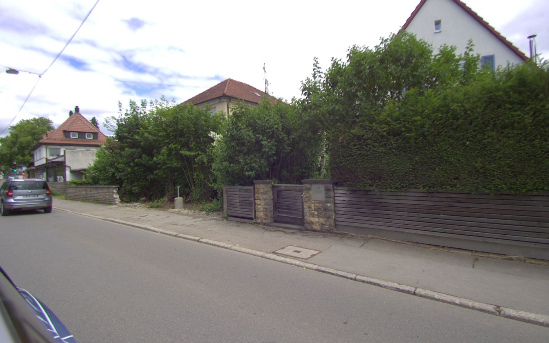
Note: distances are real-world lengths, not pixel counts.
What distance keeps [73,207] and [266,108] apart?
13.3 meters

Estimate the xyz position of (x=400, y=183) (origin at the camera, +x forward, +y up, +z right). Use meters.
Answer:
(5.68, -0.26, 2.59)

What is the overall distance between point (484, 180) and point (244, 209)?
5.84 m

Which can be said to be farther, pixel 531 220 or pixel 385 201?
pixel 385 201

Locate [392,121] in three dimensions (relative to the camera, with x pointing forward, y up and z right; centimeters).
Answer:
(585, 97, 251)

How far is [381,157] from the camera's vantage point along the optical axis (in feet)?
19.2

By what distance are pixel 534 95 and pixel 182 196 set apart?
12179 millimetres

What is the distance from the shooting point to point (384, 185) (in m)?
5.91

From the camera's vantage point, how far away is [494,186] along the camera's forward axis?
186 inches

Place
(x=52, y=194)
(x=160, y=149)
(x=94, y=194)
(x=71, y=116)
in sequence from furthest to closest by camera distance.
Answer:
(x=71, y=116), (x=94, y=194), (x=160, y=149), (x=52, y=194)

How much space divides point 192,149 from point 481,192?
13447mm

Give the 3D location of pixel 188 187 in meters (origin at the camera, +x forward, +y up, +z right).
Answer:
(15.55, -0.90, -4.44)

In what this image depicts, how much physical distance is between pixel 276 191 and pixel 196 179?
22.7 feet

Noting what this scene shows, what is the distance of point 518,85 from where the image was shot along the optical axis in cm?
460

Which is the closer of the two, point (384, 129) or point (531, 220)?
point (531, 220)

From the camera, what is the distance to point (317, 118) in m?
7.09

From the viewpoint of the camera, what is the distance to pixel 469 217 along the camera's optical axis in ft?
16.4

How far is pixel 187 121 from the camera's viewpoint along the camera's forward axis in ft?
44.4

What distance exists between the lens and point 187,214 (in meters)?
10.5

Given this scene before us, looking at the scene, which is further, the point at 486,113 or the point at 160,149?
the point at 160,149

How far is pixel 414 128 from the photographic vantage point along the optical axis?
549cm

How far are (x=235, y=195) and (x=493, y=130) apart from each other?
21.0ft

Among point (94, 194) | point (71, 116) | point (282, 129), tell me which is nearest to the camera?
point (282, 129)
